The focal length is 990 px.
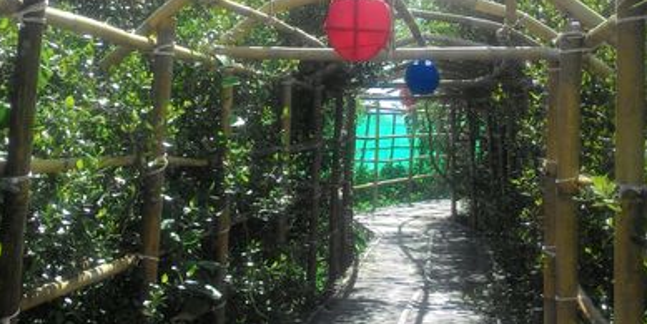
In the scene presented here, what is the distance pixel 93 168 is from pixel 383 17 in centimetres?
144

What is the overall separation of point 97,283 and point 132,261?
12.7 inches

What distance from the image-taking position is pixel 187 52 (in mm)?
4804

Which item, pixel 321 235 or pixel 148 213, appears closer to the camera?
pixel 148 213

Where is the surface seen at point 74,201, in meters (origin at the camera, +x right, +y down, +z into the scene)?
(-0.90, 0.14, 3.52)

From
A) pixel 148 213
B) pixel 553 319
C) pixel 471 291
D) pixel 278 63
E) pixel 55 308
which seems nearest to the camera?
pixel 55 308

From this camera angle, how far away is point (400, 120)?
24.7m

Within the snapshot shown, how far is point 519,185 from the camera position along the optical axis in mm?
7818

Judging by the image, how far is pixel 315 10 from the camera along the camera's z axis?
9.10m

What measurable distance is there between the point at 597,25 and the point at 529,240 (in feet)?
11.3

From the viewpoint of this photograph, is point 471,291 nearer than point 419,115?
Yes

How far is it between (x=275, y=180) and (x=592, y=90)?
252 centimetres

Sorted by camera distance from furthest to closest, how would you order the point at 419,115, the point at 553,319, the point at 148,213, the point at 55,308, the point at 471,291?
the point at 419,115 → the point at 471,291 → the point at 553,319 → the point at 148,213 → the point at 55,308

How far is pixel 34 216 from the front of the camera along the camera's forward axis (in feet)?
10.6

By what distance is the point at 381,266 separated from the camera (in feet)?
35.0

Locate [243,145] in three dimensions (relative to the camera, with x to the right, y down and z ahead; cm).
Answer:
(-48, -10, 595)

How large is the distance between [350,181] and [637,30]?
23.9 ft

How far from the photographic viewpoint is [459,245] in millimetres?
12615

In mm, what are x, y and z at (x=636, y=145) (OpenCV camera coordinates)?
(871, -47, 2804)

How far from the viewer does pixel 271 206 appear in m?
6.80

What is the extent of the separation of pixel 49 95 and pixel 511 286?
527 centimetres

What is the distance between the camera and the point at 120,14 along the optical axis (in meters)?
5.84

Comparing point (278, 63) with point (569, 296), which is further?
point (278, 63)
